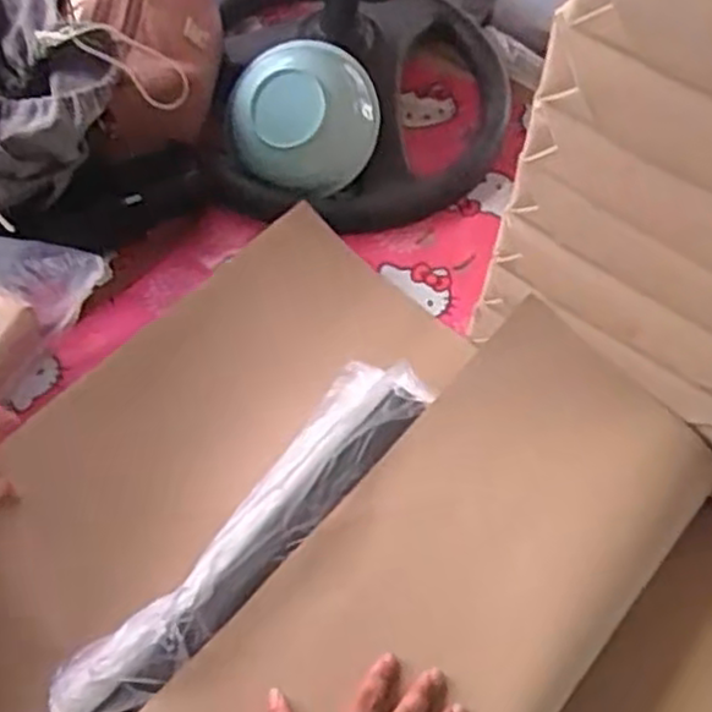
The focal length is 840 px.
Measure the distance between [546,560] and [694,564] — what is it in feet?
0.620

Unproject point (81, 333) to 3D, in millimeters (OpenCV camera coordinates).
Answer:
(-269, -22, 809)

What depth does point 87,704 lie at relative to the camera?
22.10 inches

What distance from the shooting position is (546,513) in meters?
0.678

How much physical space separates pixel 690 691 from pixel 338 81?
67.6cm

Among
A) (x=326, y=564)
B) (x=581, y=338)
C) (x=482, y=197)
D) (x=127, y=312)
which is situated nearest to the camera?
(x=326, y=564)

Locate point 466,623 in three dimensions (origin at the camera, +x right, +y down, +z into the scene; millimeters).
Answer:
(85, 206, 639)

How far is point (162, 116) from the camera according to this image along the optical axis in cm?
83.4

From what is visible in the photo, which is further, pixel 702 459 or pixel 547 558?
pixel 702 459

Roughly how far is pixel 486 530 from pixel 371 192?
16.23 inches

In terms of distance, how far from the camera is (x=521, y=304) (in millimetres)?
748

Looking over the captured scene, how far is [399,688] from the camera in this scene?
1.956 feet

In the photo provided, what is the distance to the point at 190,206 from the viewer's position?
858mm

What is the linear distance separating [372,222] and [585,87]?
14.88 inches

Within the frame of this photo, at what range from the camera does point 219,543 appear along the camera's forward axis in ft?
2.018

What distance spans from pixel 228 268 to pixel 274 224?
70mm

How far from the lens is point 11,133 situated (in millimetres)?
738

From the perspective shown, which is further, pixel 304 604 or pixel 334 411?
pixel 334 411

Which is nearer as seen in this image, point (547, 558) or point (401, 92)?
point (547, 558)

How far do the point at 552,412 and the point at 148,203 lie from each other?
1.456 ft

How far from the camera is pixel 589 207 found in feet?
2.145

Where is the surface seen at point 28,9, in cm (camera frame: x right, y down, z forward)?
(-30.4, -32.1, 78.2)

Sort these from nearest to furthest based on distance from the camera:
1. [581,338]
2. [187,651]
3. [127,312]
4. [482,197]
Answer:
[187,651]
[581,338]
[127,312]
[482,197]
